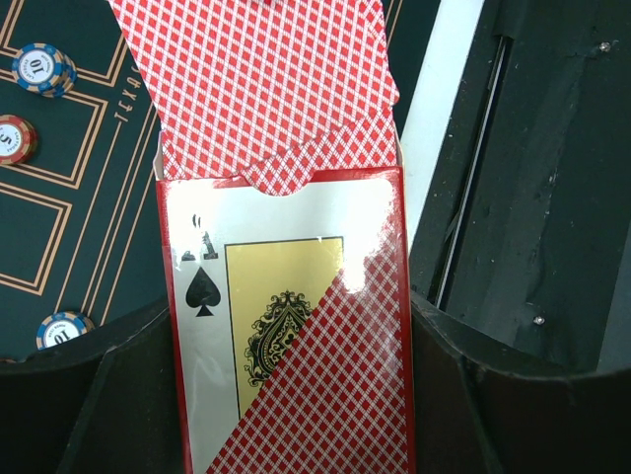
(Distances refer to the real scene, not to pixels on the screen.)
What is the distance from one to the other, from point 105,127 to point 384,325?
317mm

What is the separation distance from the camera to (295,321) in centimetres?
10.0

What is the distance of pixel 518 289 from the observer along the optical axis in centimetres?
31.8

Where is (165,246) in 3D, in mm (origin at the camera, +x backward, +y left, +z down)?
(-99, 38, 1)

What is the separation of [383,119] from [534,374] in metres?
0.071

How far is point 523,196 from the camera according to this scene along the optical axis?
0.324m

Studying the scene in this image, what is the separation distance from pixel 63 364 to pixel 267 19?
9.6 cm

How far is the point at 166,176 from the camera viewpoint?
0.101 meters

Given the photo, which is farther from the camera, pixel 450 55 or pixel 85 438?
pixel 450 55

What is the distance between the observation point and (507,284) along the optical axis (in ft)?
1.045

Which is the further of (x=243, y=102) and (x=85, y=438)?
(x=243, y=102)

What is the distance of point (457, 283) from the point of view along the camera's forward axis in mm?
320

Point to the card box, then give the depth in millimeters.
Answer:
(287, 336), 100 millimeters

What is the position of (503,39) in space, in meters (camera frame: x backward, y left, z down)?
(-0.336, -0.166, -0.177)

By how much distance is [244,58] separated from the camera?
10.4 centimetres

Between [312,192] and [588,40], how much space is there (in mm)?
370

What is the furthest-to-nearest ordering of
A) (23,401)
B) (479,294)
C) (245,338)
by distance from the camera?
(479,294) → (245,338) → (23,401)

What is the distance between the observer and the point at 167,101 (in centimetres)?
10.3
